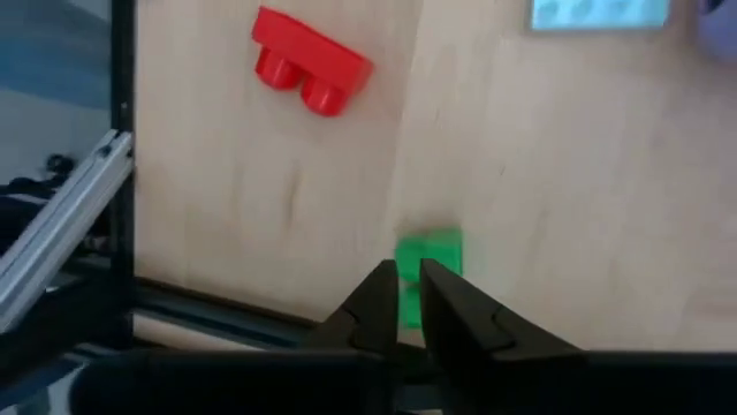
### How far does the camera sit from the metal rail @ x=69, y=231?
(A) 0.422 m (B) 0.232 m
B

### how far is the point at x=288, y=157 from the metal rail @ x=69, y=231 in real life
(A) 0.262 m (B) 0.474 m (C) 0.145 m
C

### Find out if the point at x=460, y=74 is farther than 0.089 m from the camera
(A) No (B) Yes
B

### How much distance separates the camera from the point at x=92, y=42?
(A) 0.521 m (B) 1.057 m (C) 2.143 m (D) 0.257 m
D

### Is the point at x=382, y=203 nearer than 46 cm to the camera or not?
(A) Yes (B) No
A

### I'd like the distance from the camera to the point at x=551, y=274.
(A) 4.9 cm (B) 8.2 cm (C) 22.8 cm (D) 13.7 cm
C

